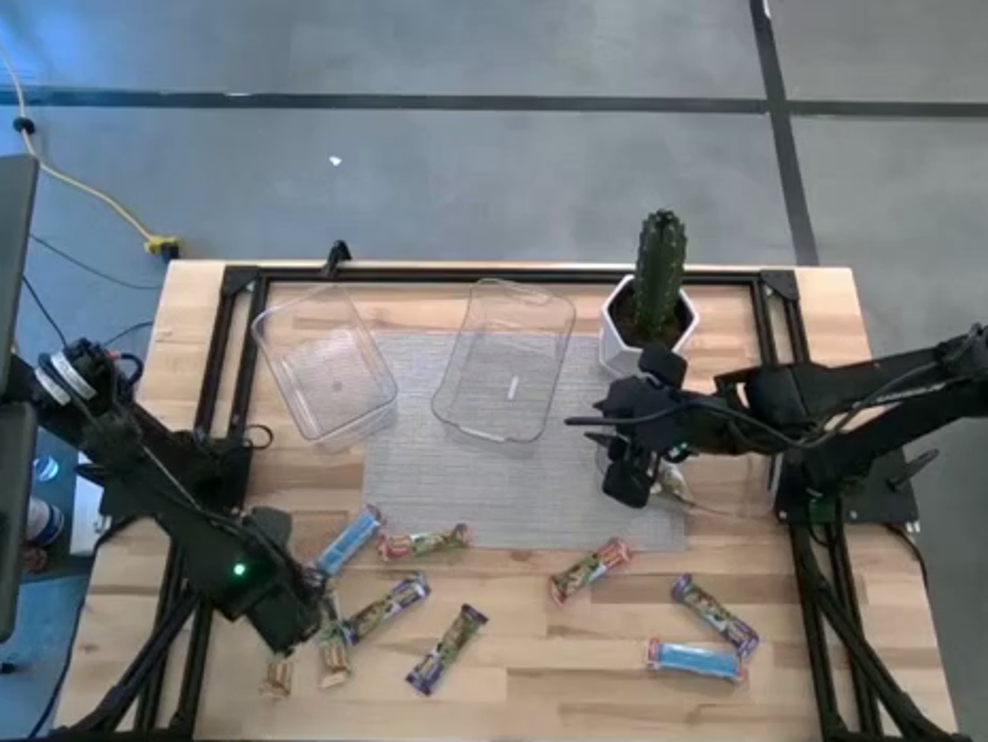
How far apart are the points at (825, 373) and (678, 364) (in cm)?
18.4
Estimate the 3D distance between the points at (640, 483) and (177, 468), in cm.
59.4
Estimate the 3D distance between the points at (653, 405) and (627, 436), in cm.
6.1
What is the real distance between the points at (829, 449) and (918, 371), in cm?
26.5
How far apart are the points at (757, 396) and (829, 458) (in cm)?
29.9
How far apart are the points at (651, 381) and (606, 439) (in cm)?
8.6
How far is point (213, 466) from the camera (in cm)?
92.0
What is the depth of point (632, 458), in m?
0.778
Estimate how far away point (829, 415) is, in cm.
63.9
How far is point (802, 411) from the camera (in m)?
0.641
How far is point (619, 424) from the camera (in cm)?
72.0
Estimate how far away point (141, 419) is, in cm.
78.0
